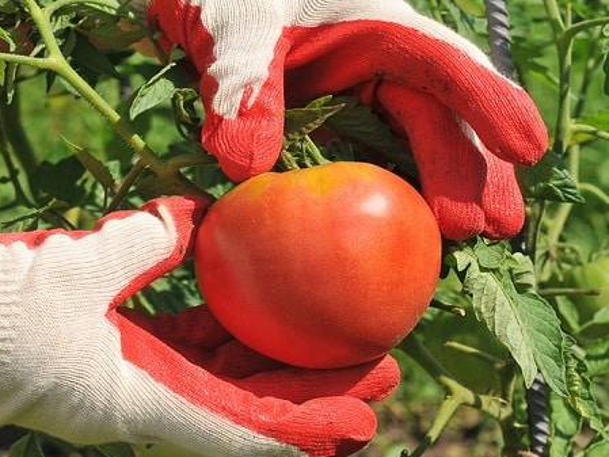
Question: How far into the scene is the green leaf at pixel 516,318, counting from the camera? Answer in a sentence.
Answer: I'd say 74.3 centimeters.

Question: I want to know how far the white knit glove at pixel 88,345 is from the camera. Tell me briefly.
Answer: Estimated at 74.2 centimeters.

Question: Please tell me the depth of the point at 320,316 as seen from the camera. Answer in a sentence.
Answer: I'd say 72.6 centimeters.

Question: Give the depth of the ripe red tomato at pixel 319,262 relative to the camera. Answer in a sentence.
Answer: I'd say 72.3 centimeters.

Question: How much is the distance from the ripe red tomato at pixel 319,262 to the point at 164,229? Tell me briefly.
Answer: ~7.2 centimeters

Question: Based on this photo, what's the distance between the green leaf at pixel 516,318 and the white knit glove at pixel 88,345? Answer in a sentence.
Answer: The distance is about 17.3 centimeters.

